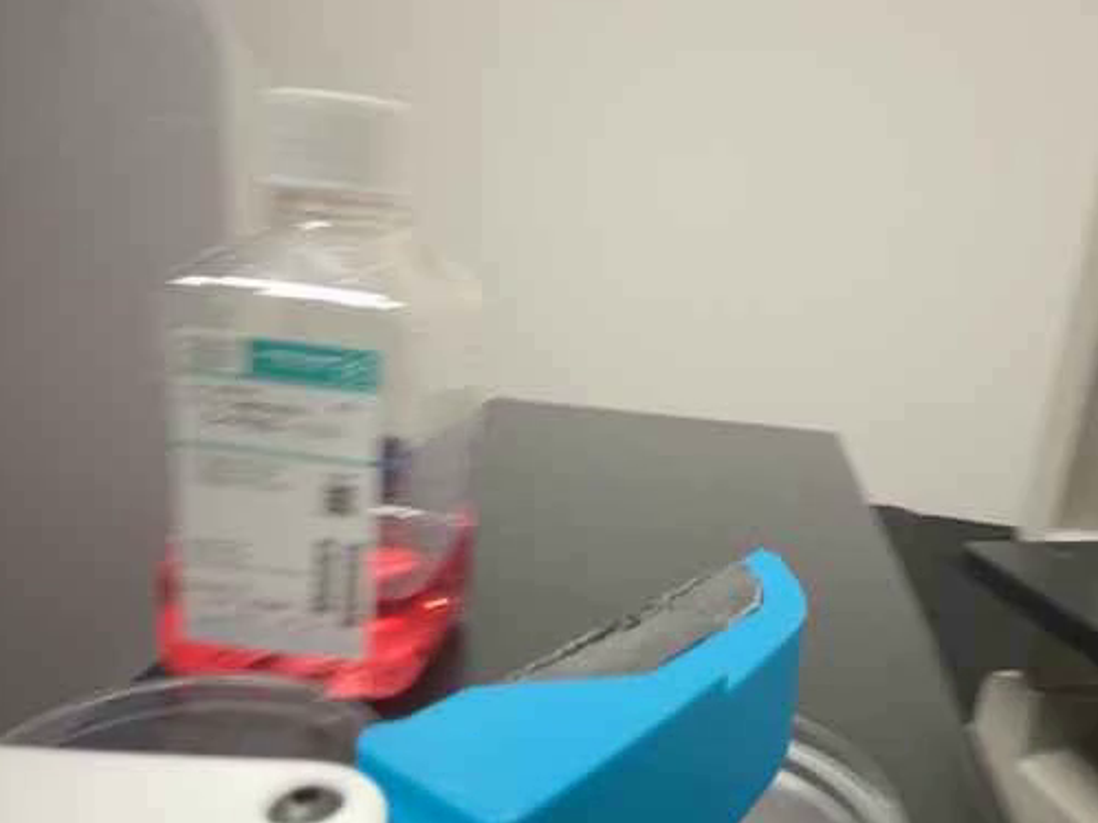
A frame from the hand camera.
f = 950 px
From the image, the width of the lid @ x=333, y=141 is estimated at 2.5 cm.
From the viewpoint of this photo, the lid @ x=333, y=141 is 26.2 cm away.
